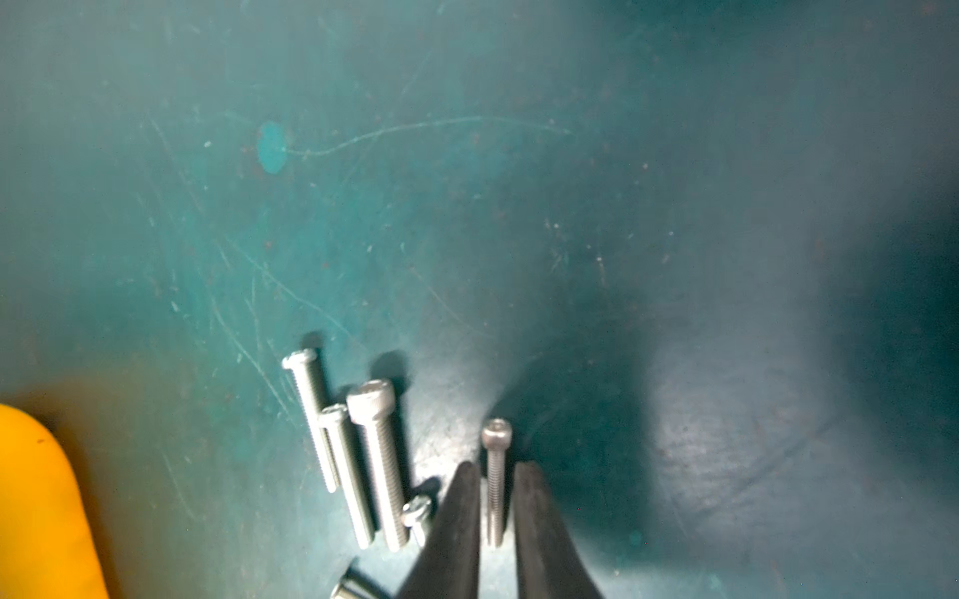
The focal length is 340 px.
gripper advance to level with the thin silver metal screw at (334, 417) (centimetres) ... 1.5
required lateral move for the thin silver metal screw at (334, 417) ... left
